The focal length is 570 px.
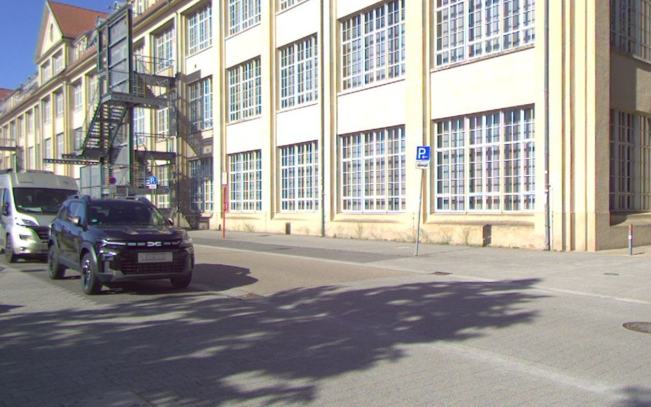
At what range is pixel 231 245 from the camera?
2101cm

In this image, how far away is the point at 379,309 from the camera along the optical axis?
27.2 feet

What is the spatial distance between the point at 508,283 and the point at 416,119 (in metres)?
12.4

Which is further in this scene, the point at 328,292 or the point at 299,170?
the point at 299,170

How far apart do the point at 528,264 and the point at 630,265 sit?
2.36 metres

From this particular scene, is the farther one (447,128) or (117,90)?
(117,90)

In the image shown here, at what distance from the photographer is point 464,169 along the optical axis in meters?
21.0

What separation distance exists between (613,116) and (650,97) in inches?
114

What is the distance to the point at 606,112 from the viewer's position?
1899cm

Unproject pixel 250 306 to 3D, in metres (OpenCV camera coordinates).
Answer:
(-1.13, 1.52, 8.76)

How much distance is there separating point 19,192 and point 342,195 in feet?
44.7

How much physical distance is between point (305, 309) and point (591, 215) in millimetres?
12327

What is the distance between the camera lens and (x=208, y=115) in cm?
3906

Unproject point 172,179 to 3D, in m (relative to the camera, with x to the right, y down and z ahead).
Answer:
(-11.46, -1.71, 44.05)

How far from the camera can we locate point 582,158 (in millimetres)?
17320

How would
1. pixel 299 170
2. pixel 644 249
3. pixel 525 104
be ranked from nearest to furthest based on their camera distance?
pixel 644 249 < pixel 525 104 < pixel 299 170

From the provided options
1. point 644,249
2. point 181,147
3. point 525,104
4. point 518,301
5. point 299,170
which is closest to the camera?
point 518,301

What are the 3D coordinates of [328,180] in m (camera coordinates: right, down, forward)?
(0.21, -1.04, 26.97)

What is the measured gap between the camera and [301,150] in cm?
3033

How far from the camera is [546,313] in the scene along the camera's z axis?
761cm

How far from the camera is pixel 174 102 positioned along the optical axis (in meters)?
41.8

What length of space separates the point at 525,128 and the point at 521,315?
43.0 feet

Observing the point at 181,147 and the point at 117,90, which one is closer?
the point at 117,90
